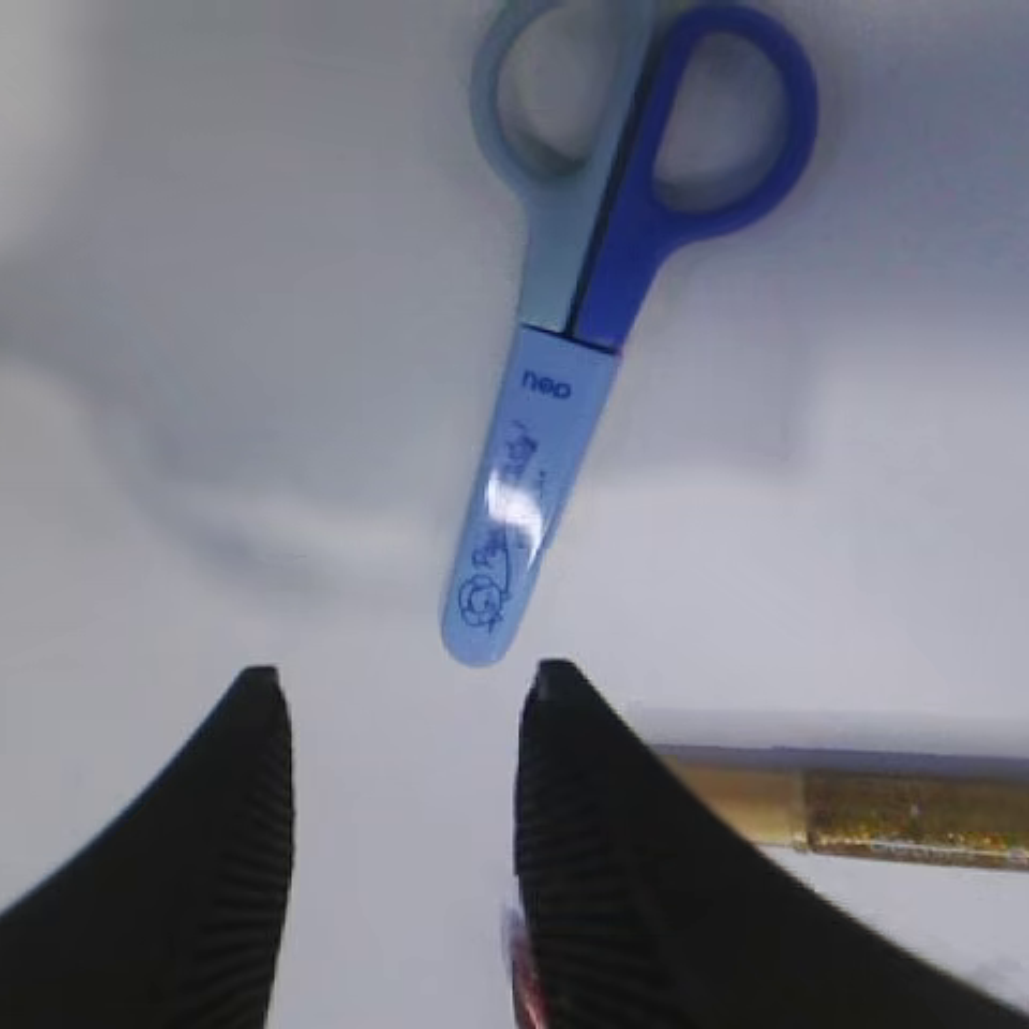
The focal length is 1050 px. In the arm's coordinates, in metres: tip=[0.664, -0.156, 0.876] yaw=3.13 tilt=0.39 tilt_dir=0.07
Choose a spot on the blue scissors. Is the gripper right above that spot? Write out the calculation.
Blue scissors: at (601, 226)
Going straight down, the gripper lands at: (553, 441)
Offset right in the picture ≈ 0.004 m
Offset up in the picture ≈ 0.037 m
Picture right, in the arm's axes = (cos(yaw), sin(yaw)) = (cos(3.13), sin(3.13)) = (-1.000, 0.012)
Picture up, in the arm's axes = (-sin(yaw), cos(yaw)) = (-0.012, -1.000)
Move = offset right · picture right + offset up · picture up = 0.004 · (-1.000, 0.012) + 0.037 · (-0.012, -1.000) = (-0.004, -0.037) m
Goal = tip + move = (0.664, -0.156) + (-0.004, -0.037) = (0.660, -0.193) m
Length of the move = √((-0.004)² + (-0.037)²) = 0.037 m
Lined up (within 0.02 m)? 0.037 ≥ 0.02, so no
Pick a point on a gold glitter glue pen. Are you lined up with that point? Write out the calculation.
Gold glitter glue pen: at (925, 819)
Going straight down, the gripper lands at: (553, 441)
Offset right in the picture ≈ 0.070 m
Offset up in the picture ≈ -0.054 m
Picture right, in the arm's axes = (cos(yaw), sin(yaw)) = (cos(3.13), sin(3.13)) = (-1.000, 0.012)
Picture up, in the arm's axes = (-sin(yaw), cos(yaw)) = (-0.012, -1.000)
Move = offset right · picture right + offset up · picture up = 0.070 · (-1.000, 0.012) + (-0.054) · (-0.012, -1.000) = (-0.069, 0.055) m
Goal = tip + move = (0.664, -0.156) + (-0.069, 0.055) = (0.595, -0.101) m
Length of the move = √((-0.069)² + 0.055²) = 0.088 m
Lined up (within 0.02 m)? 0.088 ≥ 0.02, so no
